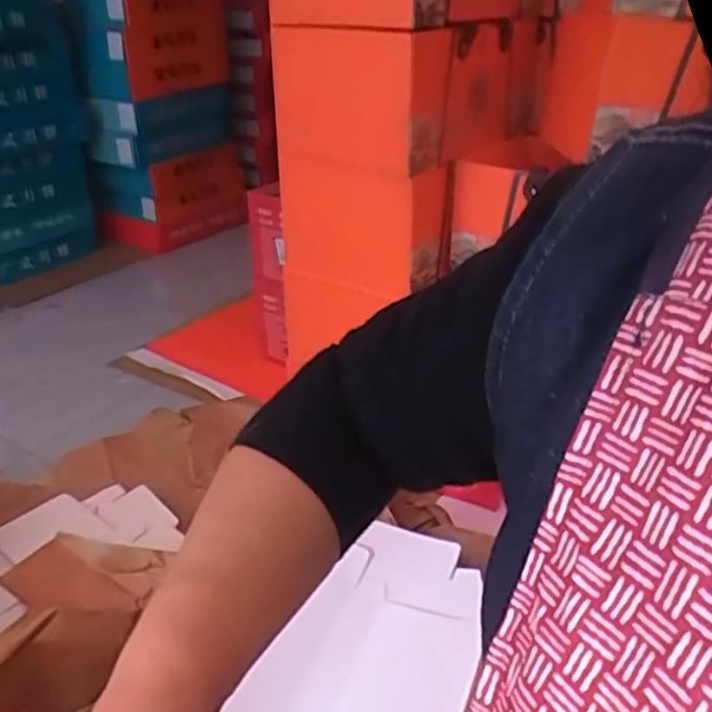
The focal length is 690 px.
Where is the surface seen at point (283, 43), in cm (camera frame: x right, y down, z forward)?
(-9.6, -41.4, 92.0)

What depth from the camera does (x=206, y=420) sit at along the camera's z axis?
4.235 ft

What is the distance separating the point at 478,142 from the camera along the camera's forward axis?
3.418ft

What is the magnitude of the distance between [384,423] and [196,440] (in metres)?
0.996

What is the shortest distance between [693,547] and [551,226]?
0.118 metres

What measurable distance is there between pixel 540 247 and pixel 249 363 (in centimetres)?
149.4

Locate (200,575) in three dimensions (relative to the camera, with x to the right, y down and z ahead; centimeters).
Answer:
(-6.4, 9.1, 28.7)

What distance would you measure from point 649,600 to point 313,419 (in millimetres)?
198

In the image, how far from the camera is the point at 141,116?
6.643ft

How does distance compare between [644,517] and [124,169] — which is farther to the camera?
[124,169]

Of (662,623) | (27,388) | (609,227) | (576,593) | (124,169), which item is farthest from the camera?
(124,169)

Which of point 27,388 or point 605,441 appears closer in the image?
point 605,441

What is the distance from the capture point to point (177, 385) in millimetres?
1551

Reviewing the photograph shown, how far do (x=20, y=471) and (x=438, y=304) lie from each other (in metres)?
1.199

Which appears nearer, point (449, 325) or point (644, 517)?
point (644, 517)

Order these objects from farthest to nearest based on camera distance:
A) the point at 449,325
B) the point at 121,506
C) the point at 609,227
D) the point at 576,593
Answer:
the point at 121,506 → the point at 449,325 → the point at 609,227 → the point at 576,593

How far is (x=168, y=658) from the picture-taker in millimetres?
259

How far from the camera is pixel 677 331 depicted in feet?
0.625

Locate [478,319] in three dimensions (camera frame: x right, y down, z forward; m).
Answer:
(0.055, -0.016, 0.310)

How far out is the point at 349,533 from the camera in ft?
1.213

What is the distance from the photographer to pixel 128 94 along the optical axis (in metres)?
2.049

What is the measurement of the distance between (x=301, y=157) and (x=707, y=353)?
90.1 centimetres

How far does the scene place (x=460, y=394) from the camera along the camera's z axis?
324mm
